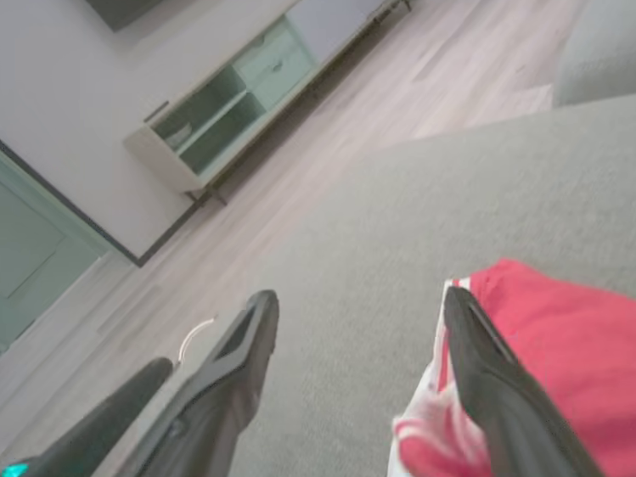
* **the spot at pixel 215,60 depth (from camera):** 2.421 m
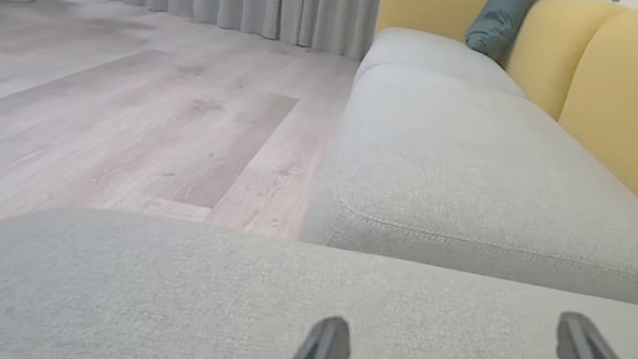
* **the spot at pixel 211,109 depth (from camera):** 2.125 m
